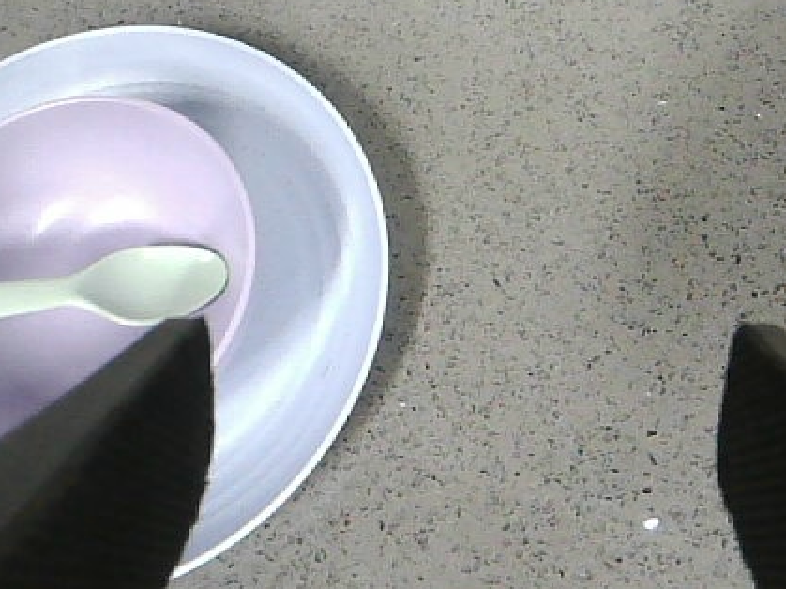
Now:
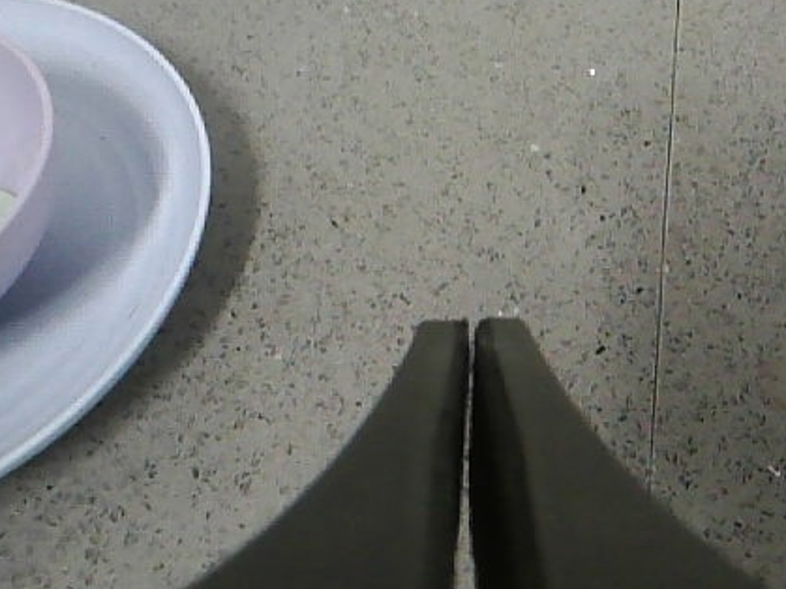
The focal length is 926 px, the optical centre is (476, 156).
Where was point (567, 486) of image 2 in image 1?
on the gripper
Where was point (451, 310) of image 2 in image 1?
[603, 384]
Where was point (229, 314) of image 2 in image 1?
[405, 372]
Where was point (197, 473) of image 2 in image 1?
[383, 526]
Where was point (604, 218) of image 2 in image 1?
[756, 295]
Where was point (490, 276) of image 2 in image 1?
[641, 352]
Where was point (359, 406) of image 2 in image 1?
[518, 475]
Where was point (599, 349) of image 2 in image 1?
hidden
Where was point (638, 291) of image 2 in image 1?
hidden
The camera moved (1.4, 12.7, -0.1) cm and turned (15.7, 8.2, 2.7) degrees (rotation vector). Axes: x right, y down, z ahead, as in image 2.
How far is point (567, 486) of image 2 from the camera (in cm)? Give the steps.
In image 1: it moves with the camera, so can't triangulate
Estimated depth ~ 7.8 cm
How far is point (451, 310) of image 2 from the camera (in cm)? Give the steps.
In image 1: (603, 384)
Lens distortion: small
With the camera's turn undone = (603, 384) rotated by (-15.7, -8.2, -2.7) degrees = (494, 672)
Disparity in y = 672 - 310 = 362 px
Pixels from centre = 672 - 156 = 516 px
Depth = (focal length * move down - pixels from centre * move ahead) / disparity = (926 * 12.7 - 516 * (-0.1)) / 362 = (11760.2 - (-51.6)) / 362 = 11811.8 / 362 = 32.6 cm
